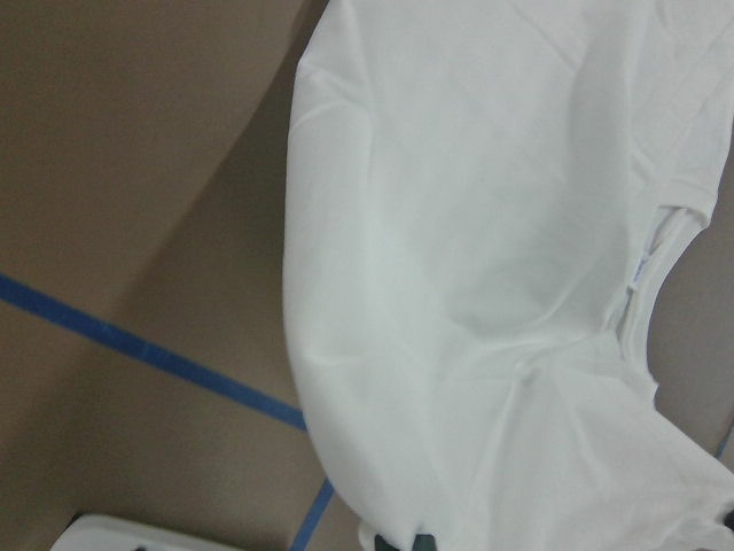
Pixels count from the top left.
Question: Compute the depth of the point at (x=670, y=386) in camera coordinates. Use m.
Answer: About 0.482 m.

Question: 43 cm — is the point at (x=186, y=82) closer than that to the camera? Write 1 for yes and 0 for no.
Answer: 1

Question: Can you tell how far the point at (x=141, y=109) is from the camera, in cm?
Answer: It's about 23.2 cm away.

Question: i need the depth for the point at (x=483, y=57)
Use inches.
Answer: Around 11.3 in.

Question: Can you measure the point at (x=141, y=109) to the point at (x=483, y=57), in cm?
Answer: I get 17.6 cm.

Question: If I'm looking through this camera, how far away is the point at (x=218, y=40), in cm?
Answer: Roughly 24.0 cm from the viewpoint.

